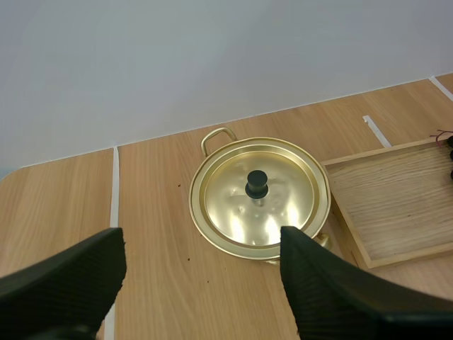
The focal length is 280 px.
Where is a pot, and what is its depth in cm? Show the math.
Location: (259, 195)
Edges: (191, 183), (327, 212)
Size in pixels = √((327 − 191)² + (212 − 183)²) = 139 px
Real size ≈ 16.9 cm
Depth = focal length × real size ÷ size in pixels = 280 × 16.9 ÷ 139 = 34.0 cm
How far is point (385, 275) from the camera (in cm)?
33.3
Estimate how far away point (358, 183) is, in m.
0.402
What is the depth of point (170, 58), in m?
0.395
